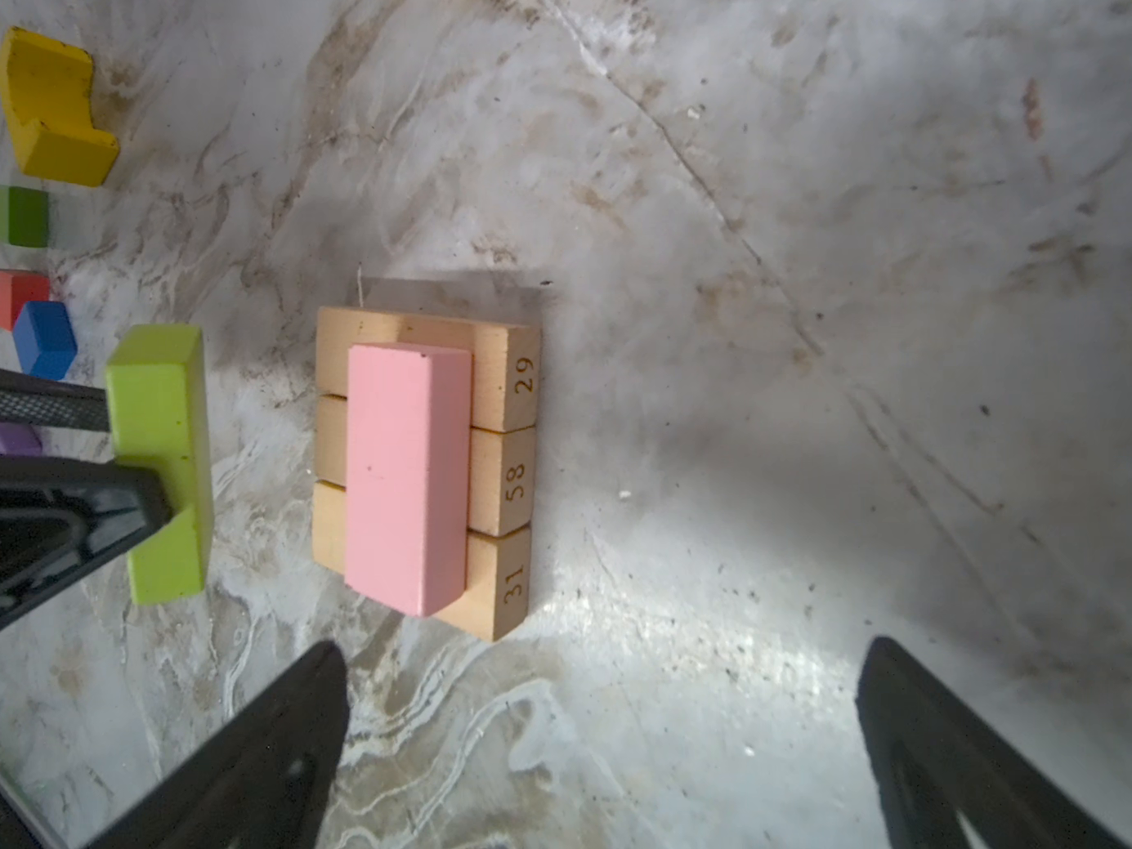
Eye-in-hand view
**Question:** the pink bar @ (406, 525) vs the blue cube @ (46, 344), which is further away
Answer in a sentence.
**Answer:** Between the pink bar @ (406, 525) and the blue cube @ (46, 344), the object deeper in the scene is the blue cube.

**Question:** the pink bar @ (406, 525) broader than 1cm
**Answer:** Yes.

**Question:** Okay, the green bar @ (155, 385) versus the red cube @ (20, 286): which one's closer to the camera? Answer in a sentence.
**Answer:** Comparing the green bar @ (155, 385) and the red cube @ (20, 286), the smaller distance from the camera belongs to the green bar.

